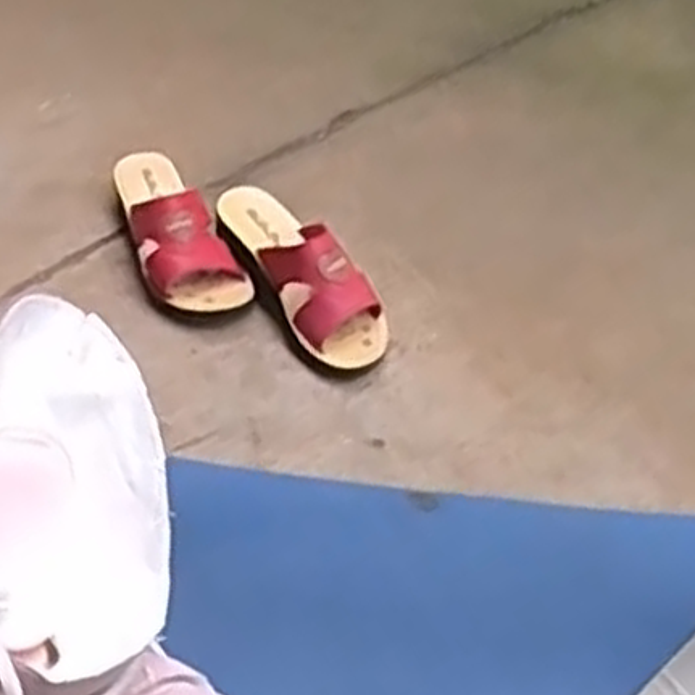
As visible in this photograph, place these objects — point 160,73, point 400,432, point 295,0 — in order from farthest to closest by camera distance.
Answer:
point 295,0, point 160,73, point 400,432

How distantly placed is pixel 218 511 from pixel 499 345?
347 millimetres

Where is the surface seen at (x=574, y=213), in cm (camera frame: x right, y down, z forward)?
(21.6, -12.6, 116.6)

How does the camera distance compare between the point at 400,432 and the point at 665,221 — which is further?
the point at 665,221

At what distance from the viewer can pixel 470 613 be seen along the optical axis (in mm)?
835

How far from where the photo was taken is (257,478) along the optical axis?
0.889 meters

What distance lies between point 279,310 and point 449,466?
22.4 centimetres

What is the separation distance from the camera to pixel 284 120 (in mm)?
1343

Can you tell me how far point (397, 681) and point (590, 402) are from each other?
0.303 meters

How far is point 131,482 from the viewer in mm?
640

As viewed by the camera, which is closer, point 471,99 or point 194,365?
point 194,365

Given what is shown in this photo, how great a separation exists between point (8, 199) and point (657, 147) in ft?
2.154

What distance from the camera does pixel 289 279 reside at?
3.386ft

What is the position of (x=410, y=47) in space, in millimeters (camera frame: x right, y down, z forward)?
(71, -354, 1446)

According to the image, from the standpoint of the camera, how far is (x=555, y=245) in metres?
1.145

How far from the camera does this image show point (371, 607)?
84.3 centimetres

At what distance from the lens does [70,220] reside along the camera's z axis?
115.2cm

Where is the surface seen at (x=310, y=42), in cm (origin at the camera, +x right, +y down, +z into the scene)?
(-4.7, -35.6, 141.6)

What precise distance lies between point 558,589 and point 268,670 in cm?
21.8

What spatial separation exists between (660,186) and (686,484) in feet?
0.960

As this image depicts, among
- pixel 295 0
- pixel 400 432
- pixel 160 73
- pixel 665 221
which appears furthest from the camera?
pixel 295 0

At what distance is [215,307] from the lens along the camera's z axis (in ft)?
3.477

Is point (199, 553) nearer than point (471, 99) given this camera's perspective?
Yes
